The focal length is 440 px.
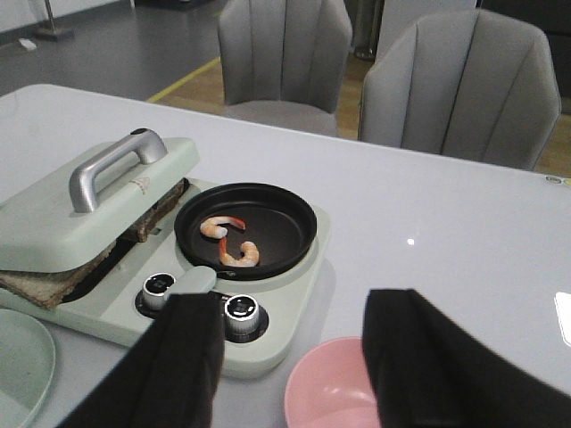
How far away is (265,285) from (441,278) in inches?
9.47

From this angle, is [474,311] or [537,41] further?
[537,41]

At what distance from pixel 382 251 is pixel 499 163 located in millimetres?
731

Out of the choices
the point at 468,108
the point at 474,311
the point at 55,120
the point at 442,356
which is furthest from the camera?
the point at 468,108

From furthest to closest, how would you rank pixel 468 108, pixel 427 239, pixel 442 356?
pixel 468 108
pixel 427 239
pixel 442 356

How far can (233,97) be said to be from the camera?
1.681 m

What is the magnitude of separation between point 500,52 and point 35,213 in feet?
3.653

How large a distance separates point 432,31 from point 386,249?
802mm

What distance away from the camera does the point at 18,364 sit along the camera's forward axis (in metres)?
0.424

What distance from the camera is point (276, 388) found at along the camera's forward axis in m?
0.420

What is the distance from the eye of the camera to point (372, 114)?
119.1 cm

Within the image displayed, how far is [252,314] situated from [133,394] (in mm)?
326

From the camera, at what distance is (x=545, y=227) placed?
2.137ft

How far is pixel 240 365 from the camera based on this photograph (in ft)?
1.241

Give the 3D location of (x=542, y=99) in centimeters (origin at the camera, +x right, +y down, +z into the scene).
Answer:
(59.7, -24.8, 104.1)

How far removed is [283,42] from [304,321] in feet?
4.526

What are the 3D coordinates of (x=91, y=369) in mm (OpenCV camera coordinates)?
(-191, 160, 427)

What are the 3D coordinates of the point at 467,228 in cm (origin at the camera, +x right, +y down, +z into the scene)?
(26.0, 3.5, 64.2)

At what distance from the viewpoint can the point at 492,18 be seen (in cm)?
113.9

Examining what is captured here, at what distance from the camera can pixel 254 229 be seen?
0.530 metres

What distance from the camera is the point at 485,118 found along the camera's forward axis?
1165 mm

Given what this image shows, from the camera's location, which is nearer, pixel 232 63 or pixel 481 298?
pixel 481 298
